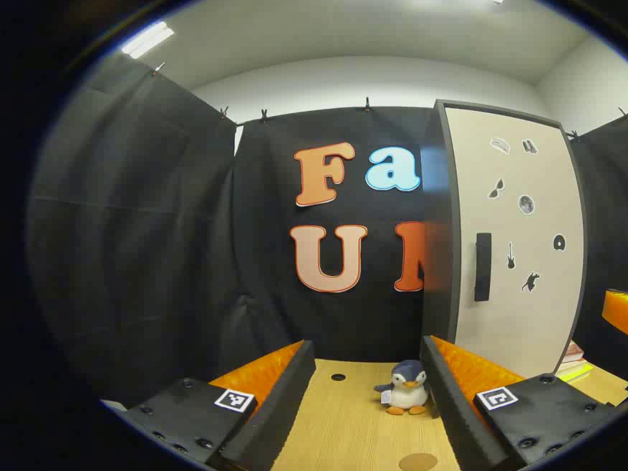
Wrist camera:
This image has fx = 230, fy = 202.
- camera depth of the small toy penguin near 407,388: 46.2 centimetres
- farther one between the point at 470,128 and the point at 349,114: the point at 349,114
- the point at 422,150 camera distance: 68.1 centimetres
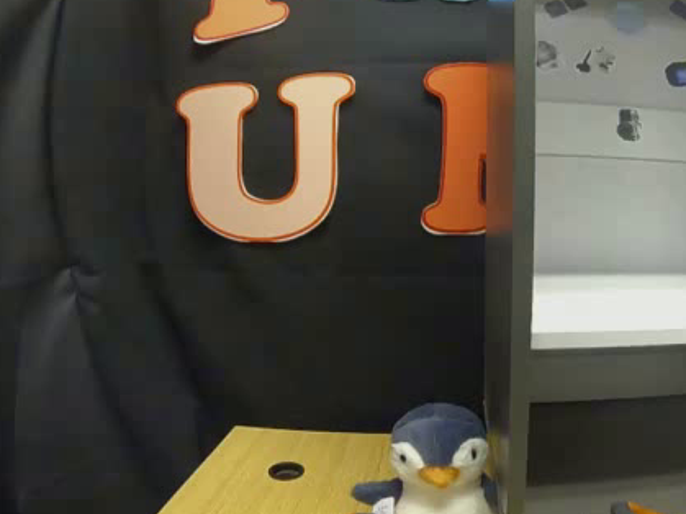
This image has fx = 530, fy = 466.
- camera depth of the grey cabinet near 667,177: 57.5 centimetres
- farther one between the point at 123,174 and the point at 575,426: the point at 123,174
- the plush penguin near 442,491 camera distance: 47.7 centimetres
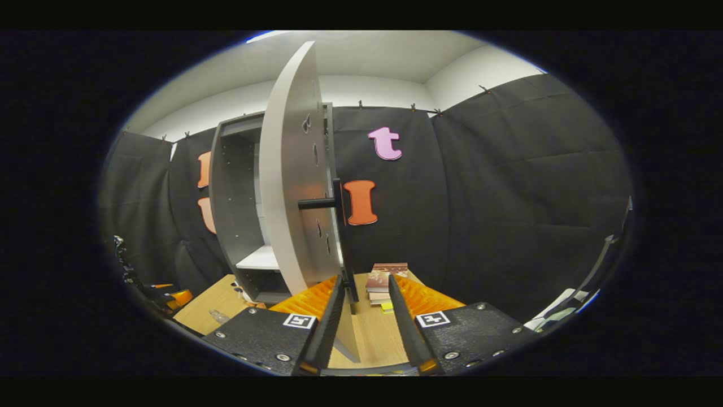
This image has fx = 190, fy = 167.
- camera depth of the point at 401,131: 119.2 centimetres
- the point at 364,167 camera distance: 114.3 centimetres
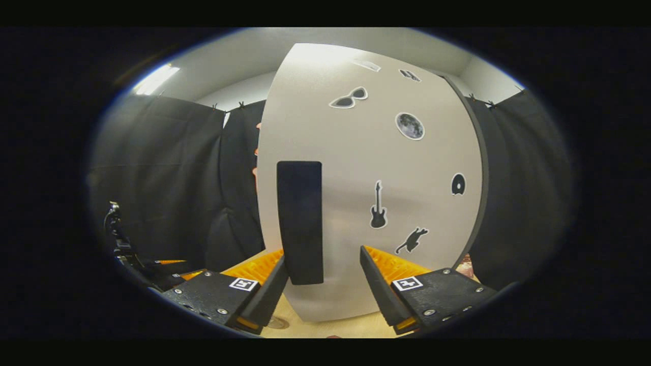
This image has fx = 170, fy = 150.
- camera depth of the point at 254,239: 78.0 centimetres
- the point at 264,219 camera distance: 15.0 centimetres
